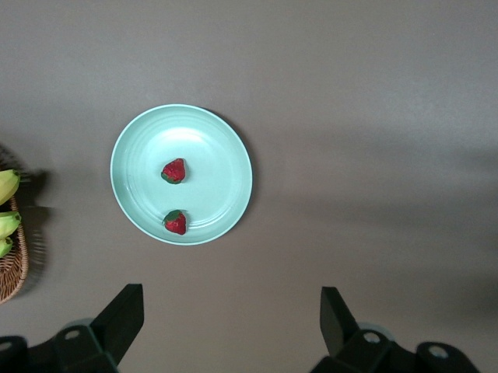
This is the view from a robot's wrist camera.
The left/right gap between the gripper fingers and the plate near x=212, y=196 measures 4.7 centimeters left.
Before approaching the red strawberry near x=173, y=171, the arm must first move 9.5 centimeters left and 6.6 centimeters up.
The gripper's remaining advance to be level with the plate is 27.9 centimeters.
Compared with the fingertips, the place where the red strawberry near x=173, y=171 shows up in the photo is higher.
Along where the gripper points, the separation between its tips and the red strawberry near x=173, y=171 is 25.1 centimeters.
